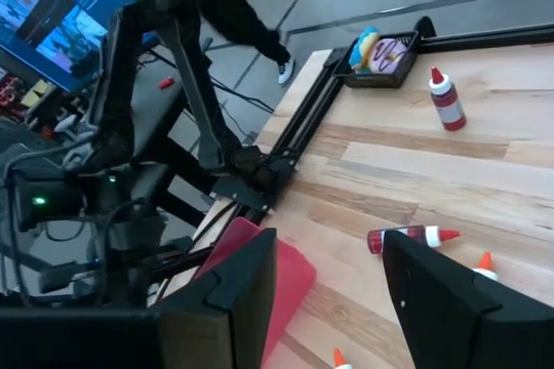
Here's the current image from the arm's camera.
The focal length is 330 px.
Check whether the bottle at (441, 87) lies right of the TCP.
Yes.
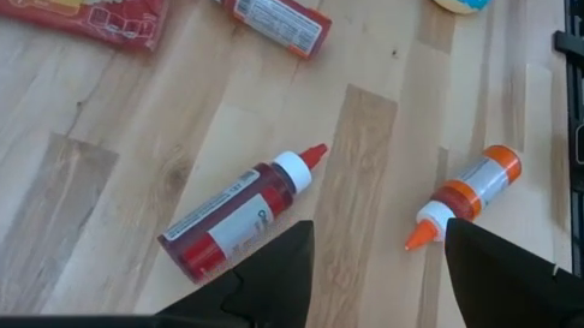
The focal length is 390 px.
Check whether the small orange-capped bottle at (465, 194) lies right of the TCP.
Yes.
